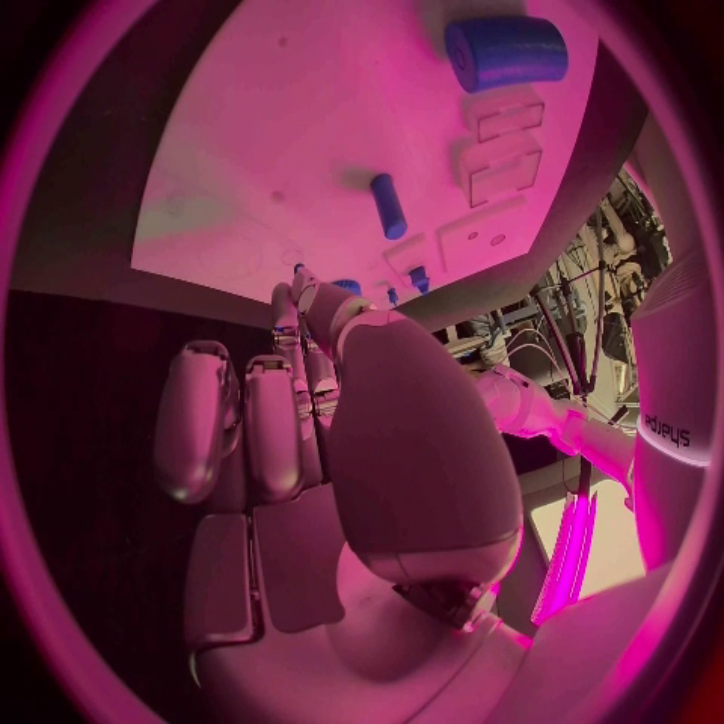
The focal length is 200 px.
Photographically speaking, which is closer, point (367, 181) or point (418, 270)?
point (367, 181)

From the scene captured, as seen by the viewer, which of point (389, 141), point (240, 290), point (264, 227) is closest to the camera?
point (389, 141)

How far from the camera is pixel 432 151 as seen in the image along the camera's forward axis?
4.42 inches

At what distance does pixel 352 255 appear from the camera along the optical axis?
0.697 ft

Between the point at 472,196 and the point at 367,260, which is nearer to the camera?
the point at 472,196

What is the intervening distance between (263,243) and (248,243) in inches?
0.54

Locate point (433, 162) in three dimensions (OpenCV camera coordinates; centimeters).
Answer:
(5.9, -12.3, 12.0)

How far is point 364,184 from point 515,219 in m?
0.20

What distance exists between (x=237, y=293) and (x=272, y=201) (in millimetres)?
118

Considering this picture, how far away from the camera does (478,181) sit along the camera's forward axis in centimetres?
11.8

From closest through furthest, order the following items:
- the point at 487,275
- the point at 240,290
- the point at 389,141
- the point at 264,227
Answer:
the point at 389,141 → the point at 264,227 → the point at 240,290 → the point at 487,275

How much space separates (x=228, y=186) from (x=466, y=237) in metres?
0.25

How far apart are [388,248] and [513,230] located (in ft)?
0.59

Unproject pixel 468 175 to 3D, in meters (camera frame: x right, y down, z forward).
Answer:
(0.085, -0.113, 0.115)

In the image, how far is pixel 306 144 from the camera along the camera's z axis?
96 millimetres

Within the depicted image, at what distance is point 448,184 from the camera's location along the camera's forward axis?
141mm

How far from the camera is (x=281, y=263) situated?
0.629 feet

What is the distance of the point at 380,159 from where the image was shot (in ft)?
0.38

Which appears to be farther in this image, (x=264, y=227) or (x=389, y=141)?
(x=264, y=227)

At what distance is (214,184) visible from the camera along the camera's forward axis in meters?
0.10

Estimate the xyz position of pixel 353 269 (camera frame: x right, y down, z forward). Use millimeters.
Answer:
(-3, -90, 237)

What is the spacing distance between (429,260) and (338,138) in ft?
0.61

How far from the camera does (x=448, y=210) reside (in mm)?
170
